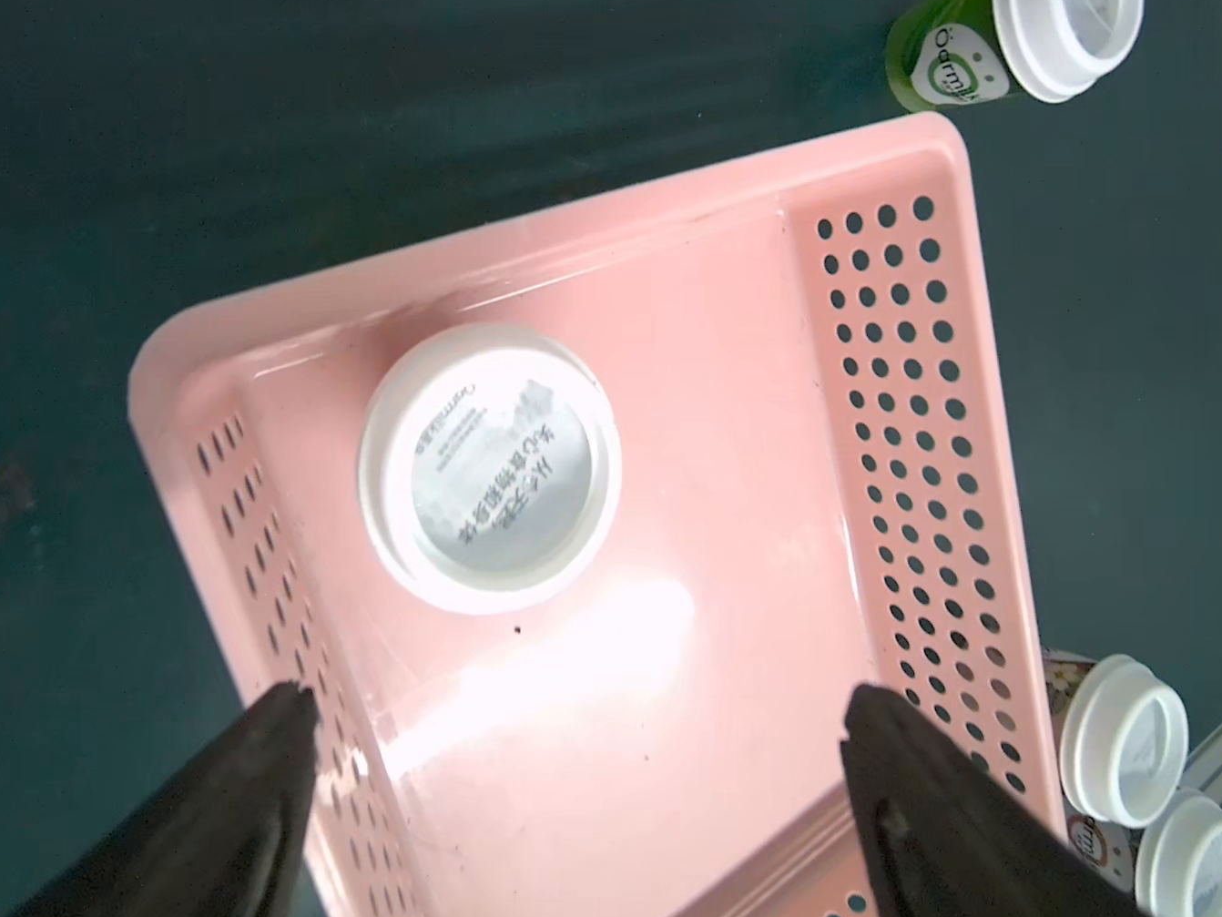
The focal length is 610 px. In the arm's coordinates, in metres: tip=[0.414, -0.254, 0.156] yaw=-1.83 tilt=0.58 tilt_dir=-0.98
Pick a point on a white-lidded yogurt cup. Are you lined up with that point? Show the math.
White-lidded yogurt cup: at (493, 456)
Spot straight below the gripper: (484, 583)
Gap right in the image ≈ 0.004 m
Gap up in the image ≈ 0.029 m
Image right, in the arm's axes = (cos(yaw), sin(yaw)) = (cos(-1.83), sin(-1.83)) = (-0.256, -0.967)
Image up, in the arm's axes = (-sin(yaw), cos(yaw)) = (0.967, -0.256)
Move = gap right × image right + gap up × image up = 0.004 × (-0.256, -0.967) + 0.029 × (0.967, -0.256) = (0.027, -0.011) m
Target = tip + move = (0.414, -0.254) + (0.027, -0.011) = (0.441, -0.265) m
Length of the move = √(0.027² + (-0.011)²) = 0.029 m
Lined up (within 0.02 m)? 0.029 ≥ 0.02, so no
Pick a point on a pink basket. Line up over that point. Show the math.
Pink basket: at (584, 764)
Spot straight below the gripper: (484, 583)
Gap right in the image ≈ 0.061 m
Gap up in the image ≈ -0.107 m
Image right, in the arm's axes = (cos(yaw), sin(yaw)) = (cos(-1.83), sin(-1.83)) = (-0.256, -0.967)
Image up, in the arm's axes = (-sin(yaw), cos(yaw)) = (0.967, -0.256)
Move = gap right × image right + gap up × image up = 0.061 × (-0.256, -0.967) + (-0.107) × (0.967, -0.256) = (-0.119, -0.032) m
Target = tip + move = (0.414, -0.254) + (-0.119, -0.032) = (0.295, -0.286) m
Length of the move = √((-0.119)² + (-0.032)²) = 0.123 m
Already lined up (within 0.02 m)? 0.123 ≥ 0.02, so no
